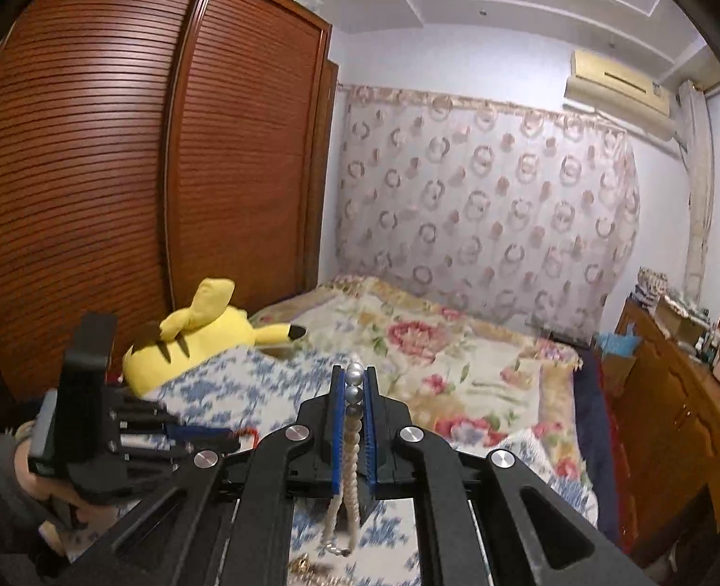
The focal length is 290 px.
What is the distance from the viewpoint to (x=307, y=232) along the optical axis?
1.463 m

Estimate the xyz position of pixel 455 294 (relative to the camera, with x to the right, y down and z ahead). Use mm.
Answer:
(714, 11, 2120)

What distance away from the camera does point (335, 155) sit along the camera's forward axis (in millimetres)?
2212

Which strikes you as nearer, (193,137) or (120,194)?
(120,194)

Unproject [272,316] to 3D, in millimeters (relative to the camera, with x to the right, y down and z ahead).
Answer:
(-342, 91, 1107)

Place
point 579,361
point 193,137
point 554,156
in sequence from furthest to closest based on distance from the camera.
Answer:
point 554,156 → point 579,361 → point 193,137

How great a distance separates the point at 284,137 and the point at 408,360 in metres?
1.045

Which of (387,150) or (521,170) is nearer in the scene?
(521,170)

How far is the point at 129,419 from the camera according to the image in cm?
16.6

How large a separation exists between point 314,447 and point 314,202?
1505 mm

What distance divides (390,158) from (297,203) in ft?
3.502

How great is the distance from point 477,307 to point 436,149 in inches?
47.04

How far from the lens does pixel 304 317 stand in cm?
114.9

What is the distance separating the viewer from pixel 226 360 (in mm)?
490

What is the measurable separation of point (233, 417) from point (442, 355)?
34.74 inches

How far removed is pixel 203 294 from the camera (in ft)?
2.208

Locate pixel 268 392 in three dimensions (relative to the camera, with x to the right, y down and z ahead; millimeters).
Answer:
(-145, 157, 432)

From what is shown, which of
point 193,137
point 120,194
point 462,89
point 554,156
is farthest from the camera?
point 462,89

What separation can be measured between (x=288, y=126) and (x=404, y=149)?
44.46 inches

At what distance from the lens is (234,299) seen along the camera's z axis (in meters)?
1.129

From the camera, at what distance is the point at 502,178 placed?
1.729 metres

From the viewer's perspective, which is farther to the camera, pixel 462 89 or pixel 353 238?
pixel 353 238

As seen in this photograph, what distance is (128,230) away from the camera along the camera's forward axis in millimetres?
667
